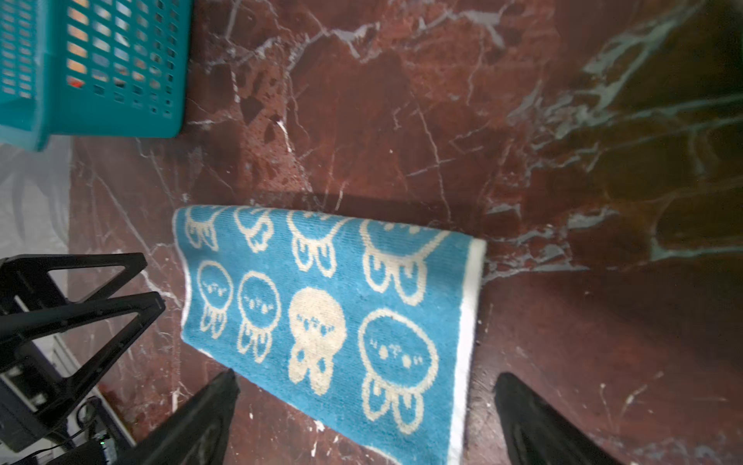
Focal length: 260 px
Swinging the camera right or left: which one points it more away from the teal basket at (94,60)?

right

Turning the image 90 degrees counterclockwise, in which half would the teal basket at (94,60) land, bottom or top?

bottom

